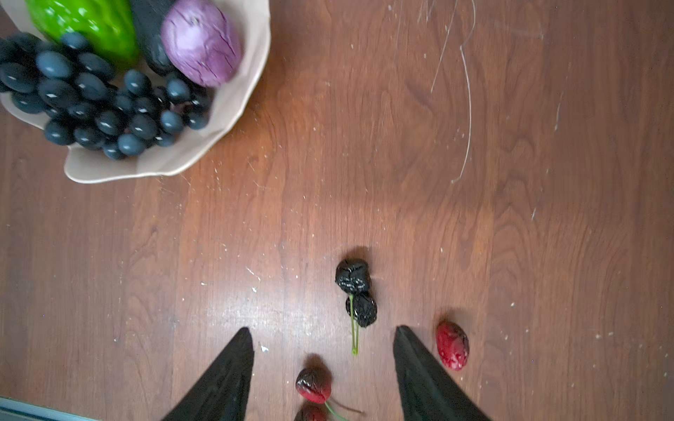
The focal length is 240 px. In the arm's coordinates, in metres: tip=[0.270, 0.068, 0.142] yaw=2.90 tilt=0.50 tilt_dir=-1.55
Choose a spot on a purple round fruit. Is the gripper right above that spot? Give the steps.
Purple round fruit: pixel (200, 37)
Going straight down, the gripper lands at: (341, 267)
Error right in the image ≈ -0.103 m
Error up in the image ≈ 0.172 m
Image right, in the arm's axes = (cos(yaw), sin(yaw)) = (cos(2.90), sin(2.90)) = (-0.971, 0.239)
Image up, in the arm's axes = (-sin(yaw), cos(yaw)) = (-0.239, -0.971)
Move = error right * image right + error up * image up = -0.103 * (-0.971, 0.239) + 0.172 * (-0.239, -0.971) = (0.059, -0.192) m
Target = tip + move = (0.270, 0.068) + (0.059, -0.192) = (0.329, -0.124) m
Distance to move = sqrt(0.059^2 + (-0.192)^2) = 0.201 m
Lined up (within 0.02 m)? 0.201 >= 0.02, so no
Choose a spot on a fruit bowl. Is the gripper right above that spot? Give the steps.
Fruit bowl: pixel (87, 167)
Going straight down, the gripper lands at: (341, 267)
Error right in the image ≈ -0.209 m
Error up in the image ≈ 0.082 m
Image right, in the arm's axes = (cos(yaw), sin(yaw)) = (cos(2.90), sin(2.90)) = (-0.971, 0.239)
Image up, in the arm's axes = (-sin(yaw), cos(yaw)) = (-0.239, -0.971)
Move = error right * image right + error up * image up = -0.209 * (-0.971, 0.239) + 0.082 * (-0.239, -0.971) = (0.183, -0.130) m
Target = tip + move = (0.270, 0.068) + (0.183, -0.130) = (0.453, -0.062) m
Distance to move = sqrt(0.183^2 + (-0.130)^2) = 0.224 m
Lined up (within 0.02 m)? 0.224 >= 0.02, so no
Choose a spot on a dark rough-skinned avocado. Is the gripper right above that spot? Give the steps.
Dark rough-skinned avocado: pixel (153, 16)
Going straight down, the gripper lands at: (341, 267)
Error right in the image ≈ -0.153 m
Error up in the image ≈ 0.200 m
Image right, in the arm's axes = (cos(yaw), sin(yaw)) = (cos(2.90), sin(2.90)) = (-0.971, 0.239)
Image up, in the arm's axes = (-sin(yaw), cos(yaw)) = (-0.239, -0.971)
Move = error right * image right + error up * image up = -0.153 * (-0.971, 0.239) + 0.200 * (-0.239, -0.971) = (0.101, -0.231) m
Target = tip + move = (0.270, 0.068) + (0.101, -0.231) = (0.371, -0.163) m
Distance to move = sqrt(0.101^2 + (-0.231)^2) = 0.252 m
Lined up (within 0.02 m)? 0.252 >= 0.02, so no
